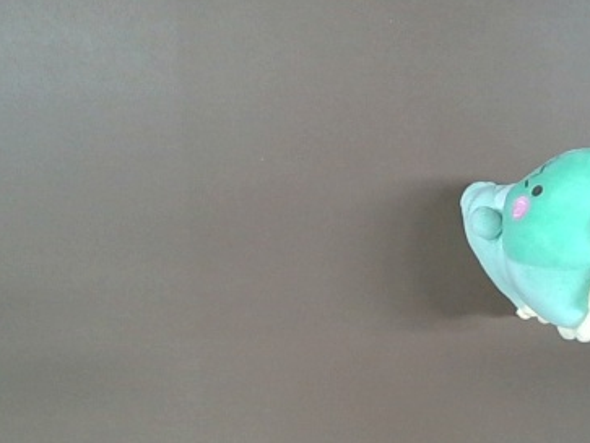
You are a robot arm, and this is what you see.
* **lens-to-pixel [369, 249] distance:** 59 centimetres.
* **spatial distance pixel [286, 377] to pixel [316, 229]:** 15 centimetres.
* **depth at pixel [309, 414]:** 61 centimetres.
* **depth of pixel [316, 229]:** 59 centimetres.
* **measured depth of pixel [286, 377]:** 61 centimetres.
